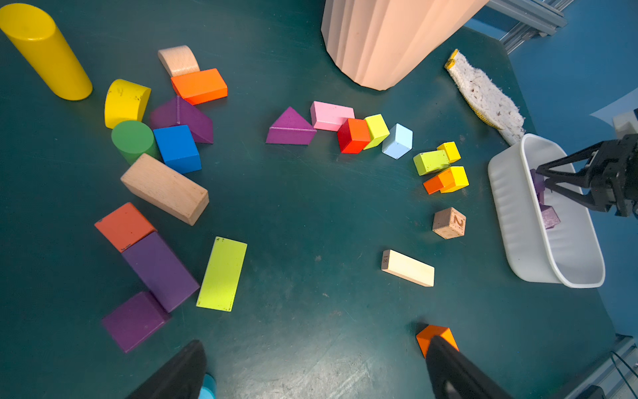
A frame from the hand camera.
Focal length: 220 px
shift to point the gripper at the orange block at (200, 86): 4.8 in to the left; 3.8 in up
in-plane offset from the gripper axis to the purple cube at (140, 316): 5.1 in to the left; 1.9 in down
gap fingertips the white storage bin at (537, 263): 16.4 in
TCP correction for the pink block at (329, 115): 0.8 in to the right; 2.6 in up
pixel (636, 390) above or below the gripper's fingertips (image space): below
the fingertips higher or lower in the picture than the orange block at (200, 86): lower
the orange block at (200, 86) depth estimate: 9.4 in
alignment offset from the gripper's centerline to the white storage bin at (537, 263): 13.3 in to the right; 4.9 in down
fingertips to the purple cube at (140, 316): 5.8 in
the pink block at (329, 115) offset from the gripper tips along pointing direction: 10.0 in
